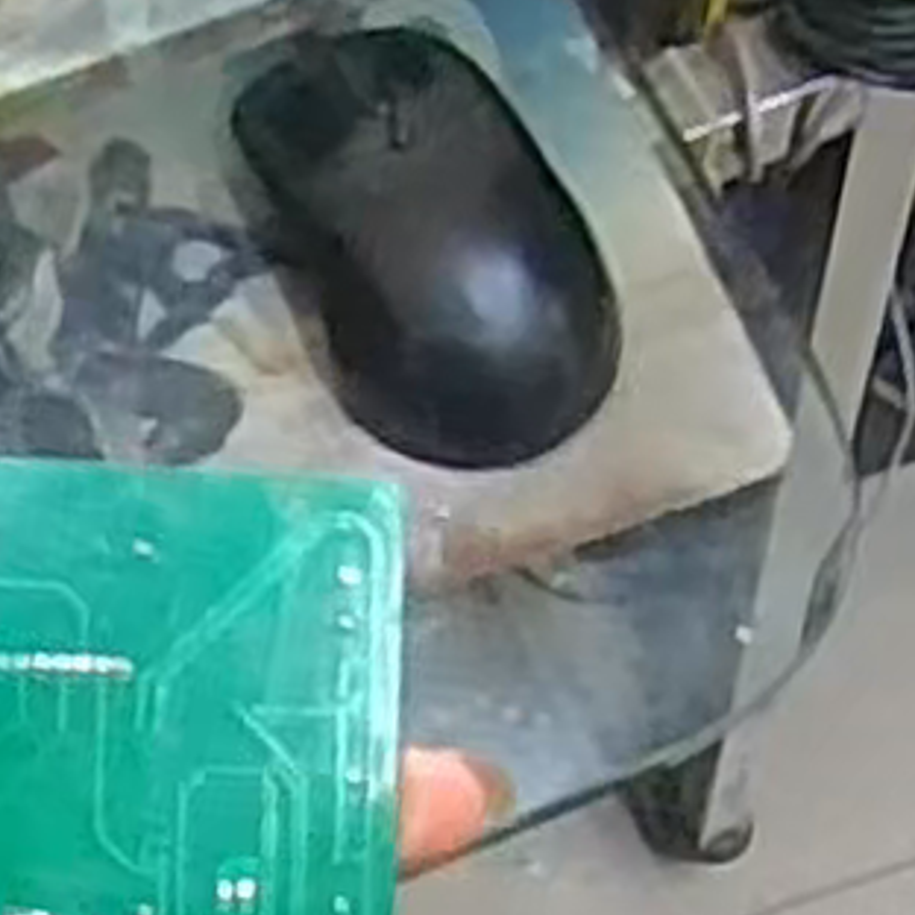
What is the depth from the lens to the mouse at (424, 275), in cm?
49.2
